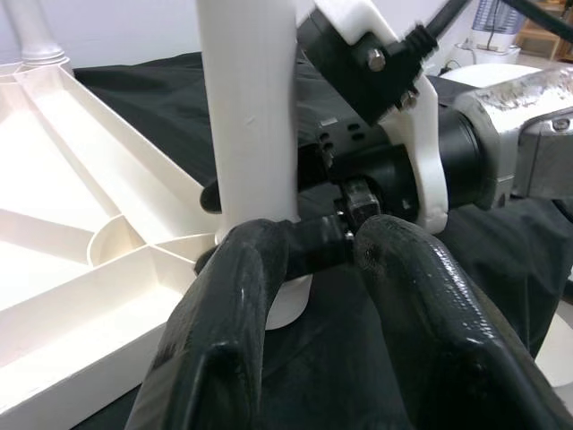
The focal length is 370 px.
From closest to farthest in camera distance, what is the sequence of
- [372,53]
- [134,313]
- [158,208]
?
[372,53]
[134,313]
[158,208]

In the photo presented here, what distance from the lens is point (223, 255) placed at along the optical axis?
0.074 metres

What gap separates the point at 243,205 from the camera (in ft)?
0.458

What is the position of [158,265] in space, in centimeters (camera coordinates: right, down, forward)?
(-6.5, 2.5, 18.0)

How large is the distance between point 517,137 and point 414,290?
0.367 ft

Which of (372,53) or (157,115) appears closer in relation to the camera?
(372,53)

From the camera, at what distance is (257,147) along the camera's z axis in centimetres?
12.8

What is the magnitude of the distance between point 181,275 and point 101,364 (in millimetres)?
58

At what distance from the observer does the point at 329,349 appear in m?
0.179

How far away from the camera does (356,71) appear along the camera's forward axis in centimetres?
11.6

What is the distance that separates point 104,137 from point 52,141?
0.057 metres

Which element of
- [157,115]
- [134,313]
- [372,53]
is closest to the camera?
[372,53]

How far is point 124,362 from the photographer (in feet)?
0.446

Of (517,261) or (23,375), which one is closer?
(23,375)

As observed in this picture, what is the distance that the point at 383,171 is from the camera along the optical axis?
5.61 inches

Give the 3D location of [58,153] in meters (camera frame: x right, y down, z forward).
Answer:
(-0.206, -0.056, 0.323)

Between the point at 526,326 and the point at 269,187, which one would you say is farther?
the point at 526,326

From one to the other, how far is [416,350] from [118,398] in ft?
0.435

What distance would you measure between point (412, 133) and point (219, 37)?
0.075 m

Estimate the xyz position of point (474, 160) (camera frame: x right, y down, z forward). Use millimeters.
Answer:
(76, -23, 149)

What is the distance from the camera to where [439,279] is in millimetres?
64

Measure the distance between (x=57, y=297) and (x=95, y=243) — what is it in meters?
0.044

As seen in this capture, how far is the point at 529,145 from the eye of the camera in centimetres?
14.2
